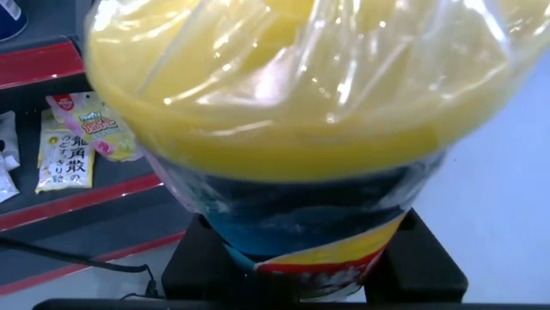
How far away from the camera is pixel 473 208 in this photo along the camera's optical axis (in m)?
1.28

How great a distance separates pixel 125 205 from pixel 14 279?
434 mm

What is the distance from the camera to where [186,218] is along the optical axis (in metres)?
1.08

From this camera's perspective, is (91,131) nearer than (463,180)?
Yes

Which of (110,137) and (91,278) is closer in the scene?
(110,137)

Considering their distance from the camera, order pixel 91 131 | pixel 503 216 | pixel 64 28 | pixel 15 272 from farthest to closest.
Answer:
pixel 503 216, pixel 15 272, pixel 91 131, pixel 64 28

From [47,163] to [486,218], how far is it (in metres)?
1.65

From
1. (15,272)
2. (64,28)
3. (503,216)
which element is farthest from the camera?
(503,216)

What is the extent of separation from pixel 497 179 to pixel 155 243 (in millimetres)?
1561

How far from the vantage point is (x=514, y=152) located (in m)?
1.40

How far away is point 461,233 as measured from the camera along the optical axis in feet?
4.03

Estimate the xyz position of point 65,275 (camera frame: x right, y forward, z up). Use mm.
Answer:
(-761, 1038, -438)

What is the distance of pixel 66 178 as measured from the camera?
0.70 m

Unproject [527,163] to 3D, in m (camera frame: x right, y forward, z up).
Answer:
(1.251, 1.380, -0.035)

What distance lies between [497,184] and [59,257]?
6.172 ft

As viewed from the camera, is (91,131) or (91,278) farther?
(91,278)

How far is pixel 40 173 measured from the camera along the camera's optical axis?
705mm

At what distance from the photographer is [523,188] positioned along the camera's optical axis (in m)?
1.32

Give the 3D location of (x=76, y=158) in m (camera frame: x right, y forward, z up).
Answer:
(-0.503, 0.723, -0.007)

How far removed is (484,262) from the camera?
118.1 centimetres

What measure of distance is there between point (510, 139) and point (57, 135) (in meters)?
1.92

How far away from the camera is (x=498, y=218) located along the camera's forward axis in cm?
126.2

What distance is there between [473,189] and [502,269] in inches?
13.54
